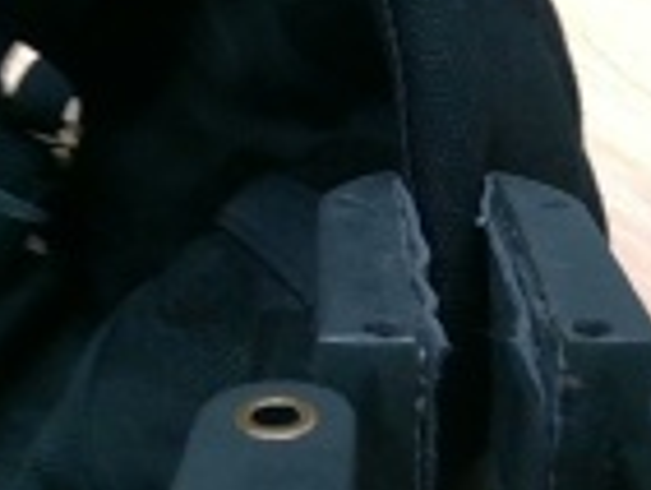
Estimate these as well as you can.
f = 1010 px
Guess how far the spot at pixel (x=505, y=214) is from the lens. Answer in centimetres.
approximately 10.3 cm
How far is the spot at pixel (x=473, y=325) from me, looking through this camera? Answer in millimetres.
approximately 100 mm
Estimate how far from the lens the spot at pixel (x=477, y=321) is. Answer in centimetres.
approximately 10.1 cm
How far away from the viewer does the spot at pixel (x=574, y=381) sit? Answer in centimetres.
approximately 7.6 cm
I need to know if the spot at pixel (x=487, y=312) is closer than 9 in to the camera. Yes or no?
yes
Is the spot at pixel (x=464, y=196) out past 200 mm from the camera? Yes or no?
no
